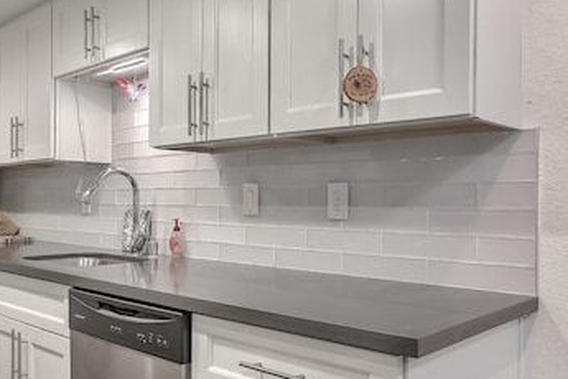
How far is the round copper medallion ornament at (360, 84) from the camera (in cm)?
149.1
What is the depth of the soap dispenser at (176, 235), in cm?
246.8
